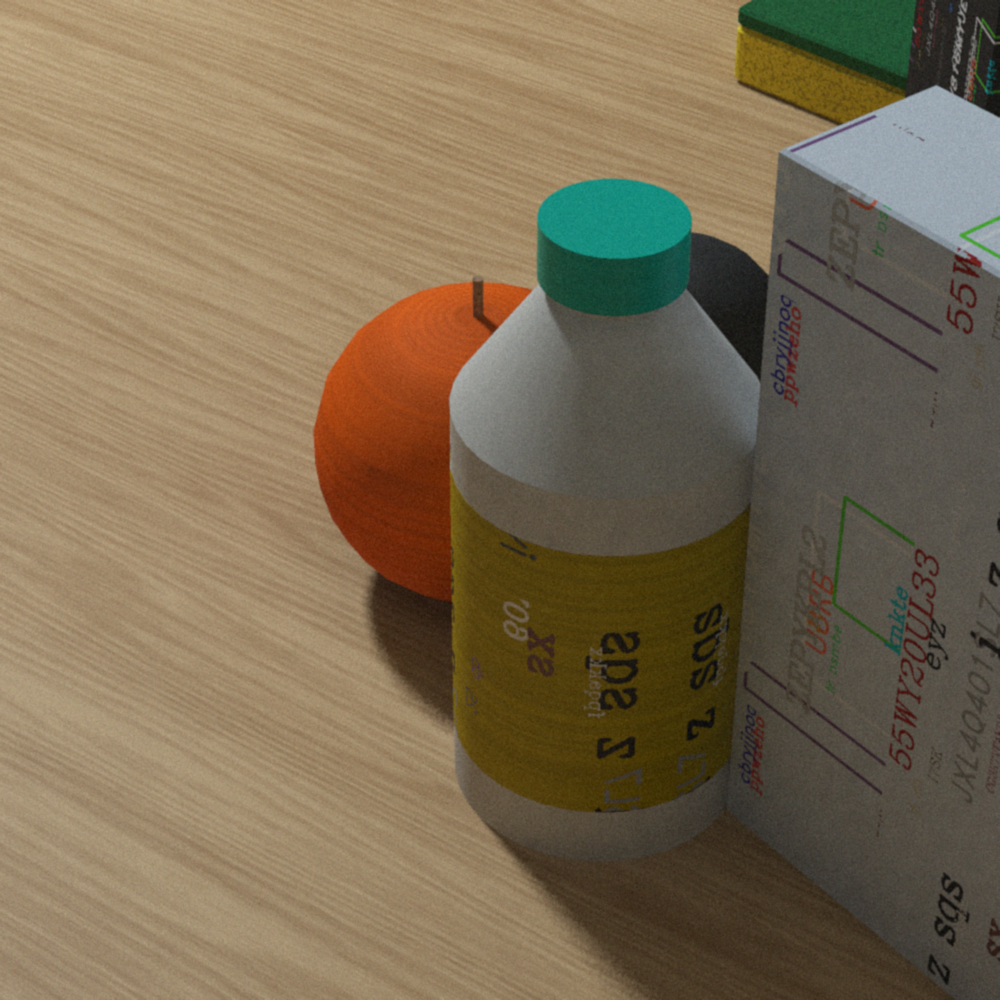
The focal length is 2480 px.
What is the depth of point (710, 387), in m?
0.488
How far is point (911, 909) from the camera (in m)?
0.510
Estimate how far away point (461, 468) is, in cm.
50.2
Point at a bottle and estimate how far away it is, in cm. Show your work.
Position in the image: (600, 539)
Edge pixels: (451, 507), (748, 531)
Size in the image = √((748 − 451)² + (531 − 507)²) = 298 px
Actual size ≈ 6.1 cm
Depth = focal length × actual size ÷ size in the image = 2480 × 6.1 ÷ 298 = 50.8 cm
